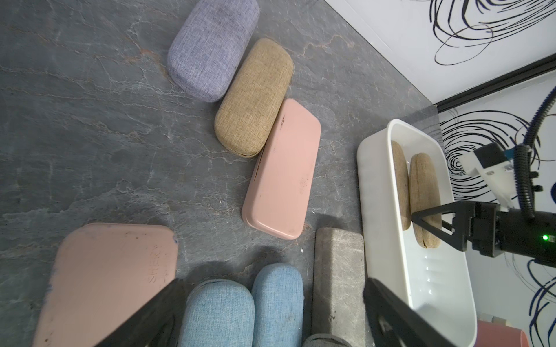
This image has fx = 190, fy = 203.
<question>How far must the jaws travel forward to reach the level of the pink case located at 276,199, in centimeters?</question>
<answer>Roughly 11.6 cm.</answer>
